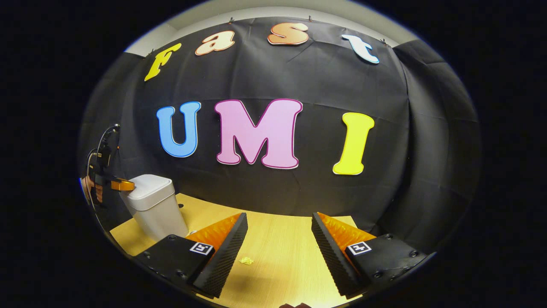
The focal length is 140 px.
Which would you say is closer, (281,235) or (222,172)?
(281,235)

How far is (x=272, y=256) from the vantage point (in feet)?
1.155

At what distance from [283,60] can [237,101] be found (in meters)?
0.265

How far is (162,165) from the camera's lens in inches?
22.36

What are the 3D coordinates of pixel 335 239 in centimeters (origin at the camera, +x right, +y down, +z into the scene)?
(4.6, 7.2, 8.0)

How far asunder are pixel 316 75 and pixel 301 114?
191 millimetres

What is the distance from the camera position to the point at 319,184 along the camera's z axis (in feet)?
1.701

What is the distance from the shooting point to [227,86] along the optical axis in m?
0.448

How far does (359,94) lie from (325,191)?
1.536 feet

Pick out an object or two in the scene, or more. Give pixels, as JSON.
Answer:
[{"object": "bin", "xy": [154, 209]}]

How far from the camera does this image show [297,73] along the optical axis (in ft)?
1.359

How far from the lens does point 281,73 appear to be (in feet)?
1.377

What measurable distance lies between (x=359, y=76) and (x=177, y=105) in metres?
0.828

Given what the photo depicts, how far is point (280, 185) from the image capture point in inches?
21.25

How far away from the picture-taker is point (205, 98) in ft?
1.537

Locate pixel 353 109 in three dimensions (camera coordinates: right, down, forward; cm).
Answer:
(29.0, -20.3, 42.1)

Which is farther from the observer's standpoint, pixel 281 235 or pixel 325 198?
pixel 325 198

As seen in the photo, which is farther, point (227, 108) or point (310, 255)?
point (227, 108)
